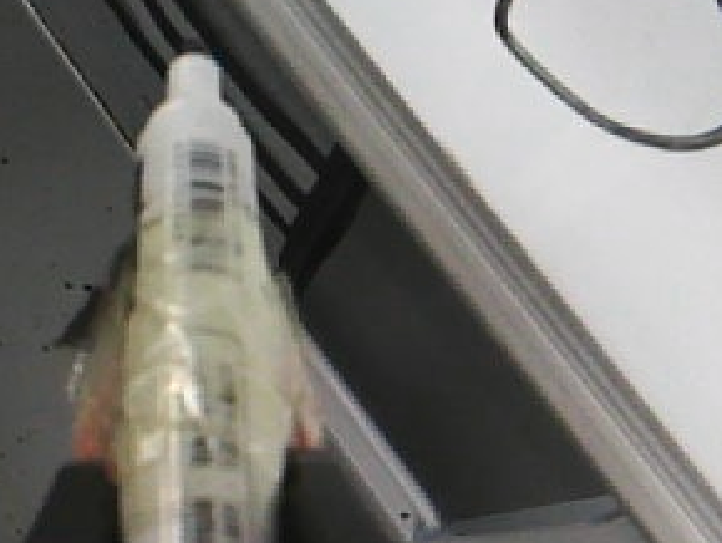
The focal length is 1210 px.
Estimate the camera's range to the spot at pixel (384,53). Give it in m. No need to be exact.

0.28 meters

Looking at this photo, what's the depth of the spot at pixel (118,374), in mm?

117 millimeters

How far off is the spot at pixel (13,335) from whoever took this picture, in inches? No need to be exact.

43 inches

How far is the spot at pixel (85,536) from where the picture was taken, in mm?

96 millimeters

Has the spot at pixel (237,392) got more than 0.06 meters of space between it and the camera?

yes

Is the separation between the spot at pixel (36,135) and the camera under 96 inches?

yes

